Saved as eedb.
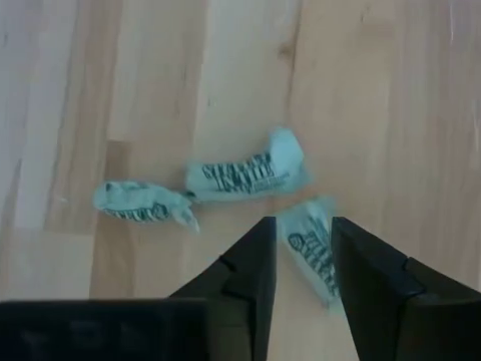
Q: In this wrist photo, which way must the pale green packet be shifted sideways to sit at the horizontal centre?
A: right
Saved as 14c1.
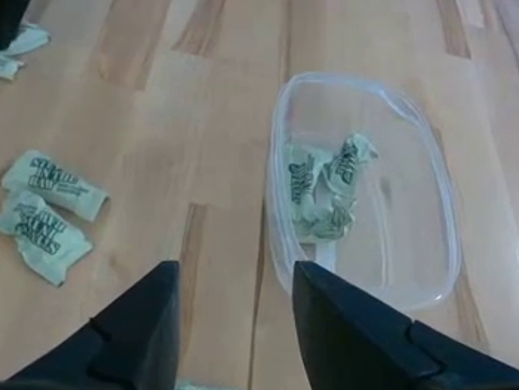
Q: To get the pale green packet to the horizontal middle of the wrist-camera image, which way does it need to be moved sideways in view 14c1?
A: right
